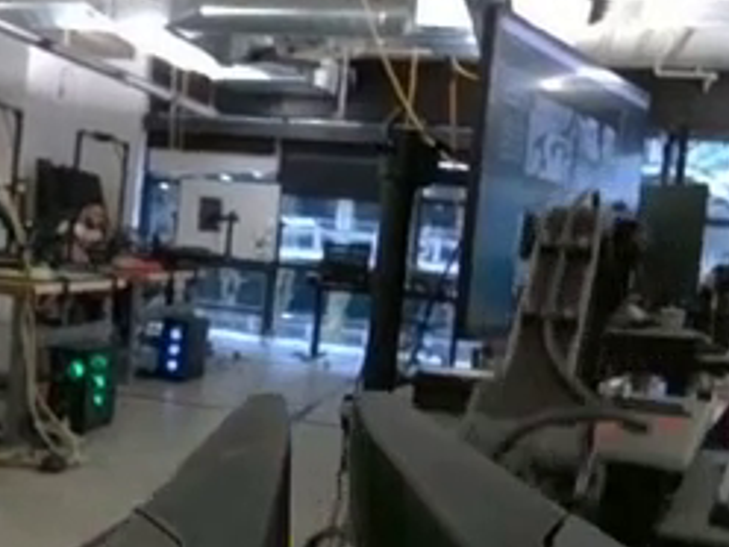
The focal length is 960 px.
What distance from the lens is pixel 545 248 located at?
0.641 meters

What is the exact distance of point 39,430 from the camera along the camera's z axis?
4635 millimetres

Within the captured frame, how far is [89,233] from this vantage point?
527.9cm

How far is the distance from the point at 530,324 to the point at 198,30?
5.229 metres

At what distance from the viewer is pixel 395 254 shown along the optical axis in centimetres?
143.6

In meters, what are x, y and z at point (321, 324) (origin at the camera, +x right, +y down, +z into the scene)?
(-0.274, 0.309, 5.705)

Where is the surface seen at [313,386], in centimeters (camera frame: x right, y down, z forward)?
(-31.7, 65.9, 554.4)

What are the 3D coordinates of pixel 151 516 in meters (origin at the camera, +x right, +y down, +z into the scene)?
(-0.017, 0.019, 0.073)

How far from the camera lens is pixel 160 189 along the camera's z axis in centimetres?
563.6

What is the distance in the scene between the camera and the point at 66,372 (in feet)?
16.647

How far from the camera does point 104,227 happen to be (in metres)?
5.350

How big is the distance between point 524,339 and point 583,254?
86 mm

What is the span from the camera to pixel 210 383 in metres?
5.890

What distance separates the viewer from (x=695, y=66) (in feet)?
18.503
